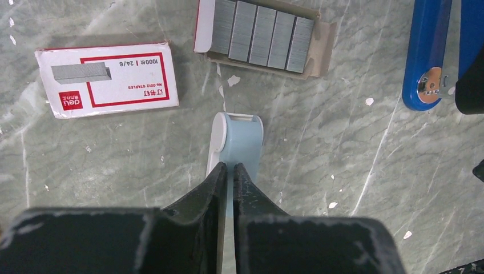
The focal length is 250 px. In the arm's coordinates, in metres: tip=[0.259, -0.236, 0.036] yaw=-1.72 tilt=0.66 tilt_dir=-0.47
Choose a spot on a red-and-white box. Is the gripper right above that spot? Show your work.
Red-and-white box: at (103, 80)
Where the gripper would land: (222, 150)
Error right in the image ≈ -0.069 m
Error up in the image ≈ 0.050 m
Image right, in the arm's axes = (cos(yaw), sin(yaw)) = (cos(-1.72), sin(-1.72)) = (-0.149, -0.989)
Image up, in the arm's axes = (-sin(yaw), cos(yaw)) = (0.989, -0.149)
Move = error right · image right + error up · image up = -0.069 · (-0.149, -0.989) + 0.050 · (0.989, -0.149) = (0.060, 0.061) m
Goal = tip + move = (0.259, -0.236) + (0.060, 0.061) = (0.319, -0.175) m
Distance to move = √(0.060² + 0.061²) = 0.086 m
Lined up (within 0.02 m)? 0.086 ≥ 0.02, so no
